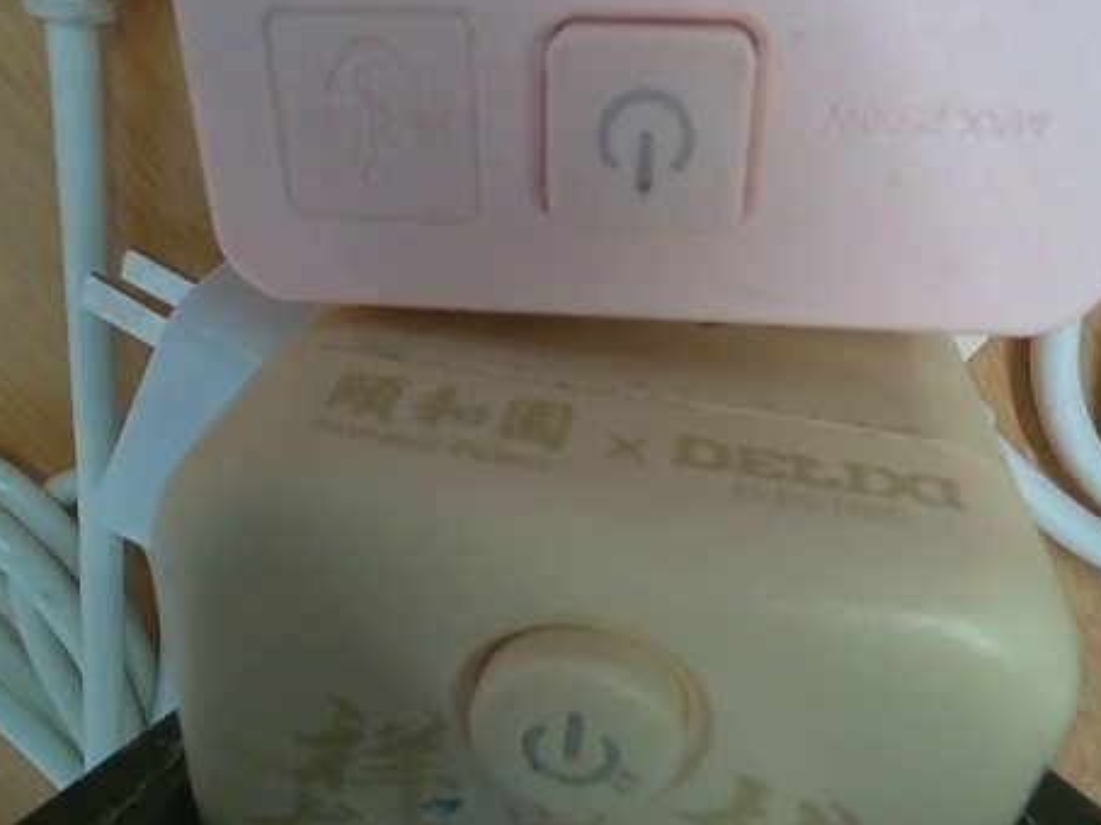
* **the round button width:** 0.5 inches
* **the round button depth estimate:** 2.2 inches
